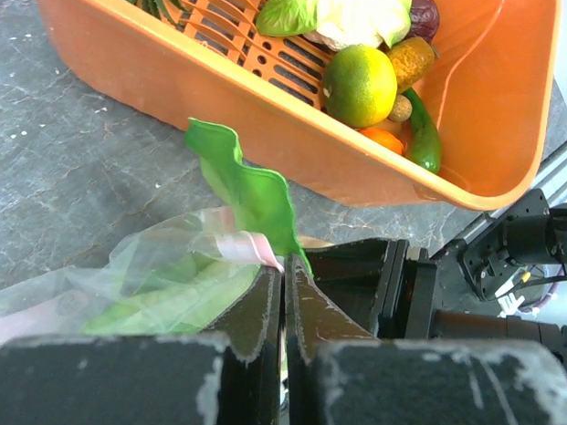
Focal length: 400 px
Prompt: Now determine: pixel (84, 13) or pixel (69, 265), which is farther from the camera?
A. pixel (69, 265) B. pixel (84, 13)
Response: A

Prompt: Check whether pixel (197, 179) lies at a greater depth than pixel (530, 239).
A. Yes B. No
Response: B

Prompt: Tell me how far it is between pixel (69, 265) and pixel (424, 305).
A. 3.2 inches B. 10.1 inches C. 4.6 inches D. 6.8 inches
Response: B

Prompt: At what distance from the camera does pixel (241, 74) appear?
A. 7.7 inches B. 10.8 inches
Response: A

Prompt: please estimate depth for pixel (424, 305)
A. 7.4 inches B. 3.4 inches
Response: A

